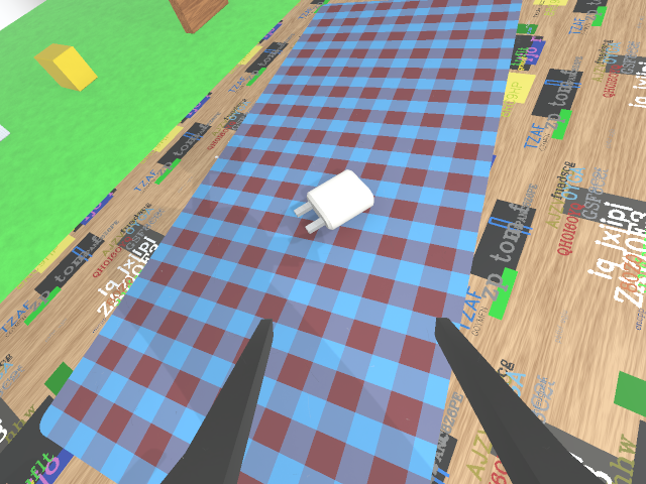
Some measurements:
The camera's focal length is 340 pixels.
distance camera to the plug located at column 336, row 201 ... 282 millimetres
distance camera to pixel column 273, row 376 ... 237 millimetres
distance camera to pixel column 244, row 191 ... 341 millimetres
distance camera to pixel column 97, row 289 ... 314 millimetres
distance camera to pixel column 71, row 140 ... 1884 millimetres
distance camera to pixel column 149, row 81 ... 2056 millimetres
